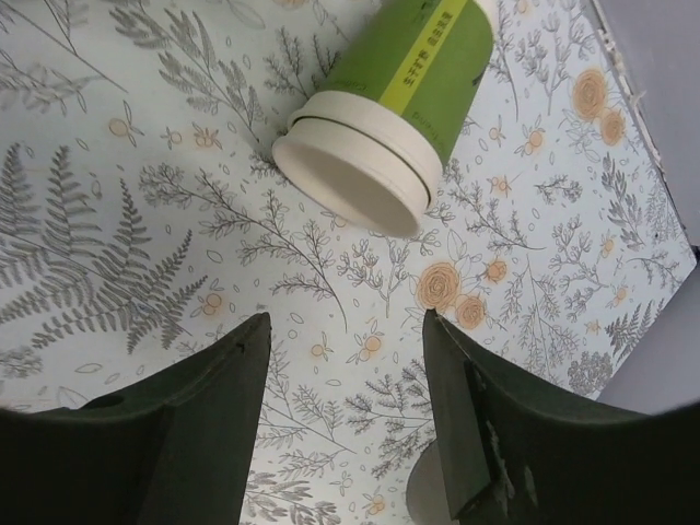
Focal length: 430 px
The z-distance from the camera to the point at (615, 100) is 36.0 centimeters.
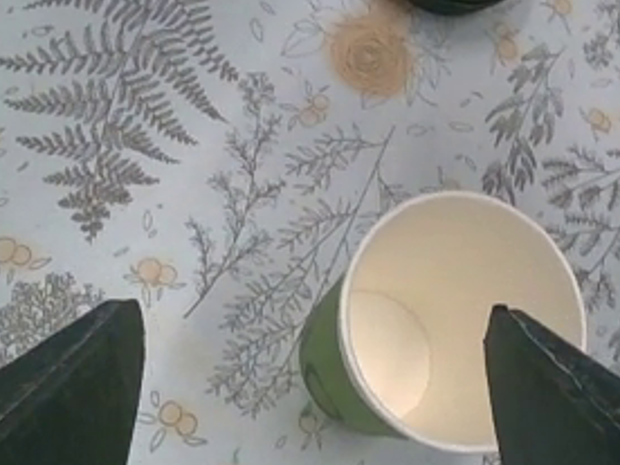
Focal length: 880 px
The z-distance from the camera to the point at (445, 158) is 43.2 centimeters.
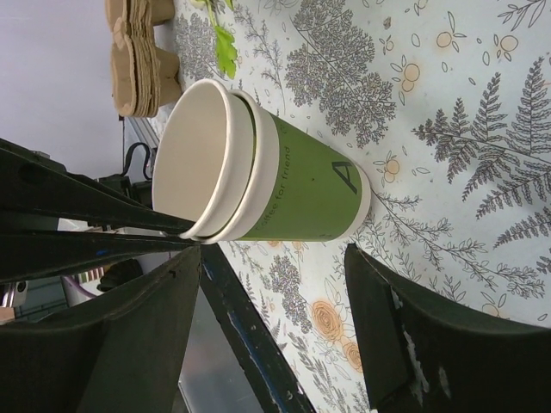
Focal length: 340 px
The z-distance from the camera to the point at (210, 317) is 56.9 centimeters.
